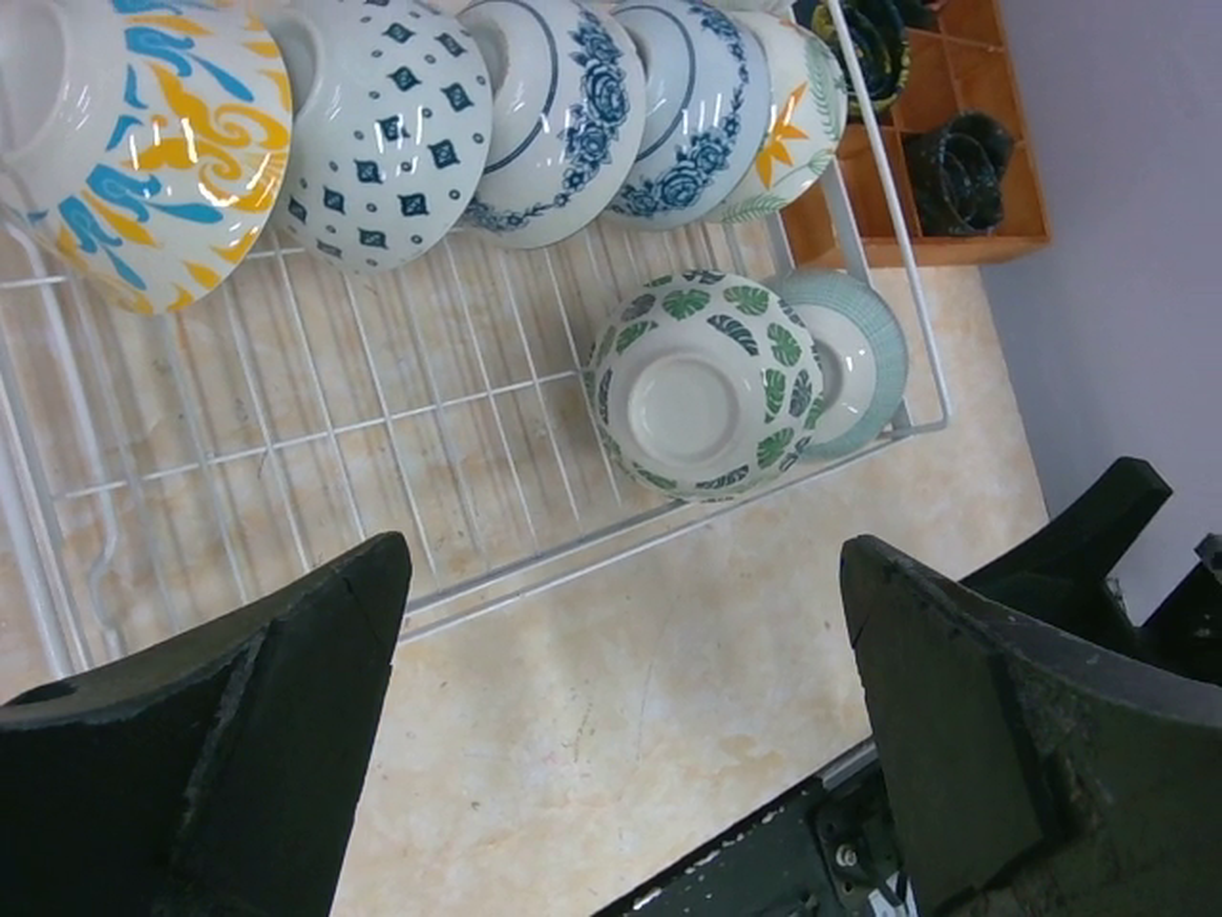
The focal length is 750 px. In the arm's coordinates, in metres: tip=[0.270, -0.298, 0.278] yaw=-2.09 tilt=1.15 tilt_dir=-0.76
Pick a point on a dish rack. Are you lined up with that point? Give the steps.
Dish rack: pixel (193, 457)
Going straight down, the gripper lands at: (382, 597)
Error right in the image ~ -0.092 m
Error up in the image ~ 0.062 m
Image right, in the arm's axes = (cos(yaw), sin(yaw)) = (cos(-2.09), sin(-2.09)) = (-0.496, -0.868)
Image up, in the arm's axes = (-sin(yaw), cos(yaw)) = (0.868, -0.496)
Move = error right * image right + error up * image up = -0.092 * (-0.496, -0.868) + 0.062 * (0.868, -0.496) = (0.099, 0.049) m
Target = tip + move = (0.270, -0.298) + (0.099, 0.049) = (0.369, -0.249) m
Length of the move = sqrt(0.099**2 + 0.049**2) = 0.110 m
Lined up (within 0.02 m)? 0.110 >= 0.02, so no
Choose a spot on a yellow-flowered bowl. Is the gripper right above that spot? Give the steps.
Yellow-flowered bowl: pixel (146, 128)
Going straight down, the gripper lands at: (382, 597)
Error right in the image ~ -0.110 m
Error up in the image ~ 0.138 m
Image right, in the arm's axes = (cos(yaw), sin(yaw)) = (cos(-2.09), sin(-2.09)) = (-0.496, -0.868)
Image up, in the arm's axes = (-sin(yaw), cos(yaw)) = (0.868, -0.496)
Move = error right * image right + error up * image up = -0.110 * (-0.496, -0.868) + 0.138 * (0.868, -0.496) = (0.174, 0.027) m
Target = tip + move = (0.270, -0.298) + (0.174, 0.027) = (0.444, -0.271) m
Length of the move = sqrt(0.174**2 + 0.027**2) = 0.176 m
Lined up (within 0.02 m)? 0.176 >= 0.02, so no
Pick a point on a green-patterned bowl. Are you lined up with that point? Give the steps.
Green-patterned bowl: pixel (701, 373)
Going straight down, the gripper lands at: (382, 597)
Error right in the image ~ 0.107 m
Error up in the image ~ 0.097 m
Image right, in the arm's axes = (cos(yaw), sin(yaw)) = (cos(-2.09), sin(-2.09)) = (-0.496, -0.868)
Image up, in the arm's axes = (-sin(yaw), cos(yaw)) = (0.868, -0.496)
Move = error right * image right + error up * image up = 0.107 * (-0.496, -0.868) + 0.097 * (0.868, -0.496) = (0.031, -0.141) m
Target = tip + move = (0.270, -0.298) + (0.031, -0.141) = (0.301, -0.439) m
Length of the move = sqrt(0.031**2 + (-0.141)**2) = 0.144 m
Lined up (within 0.02 m)? 0.144 >= 0.02, so no
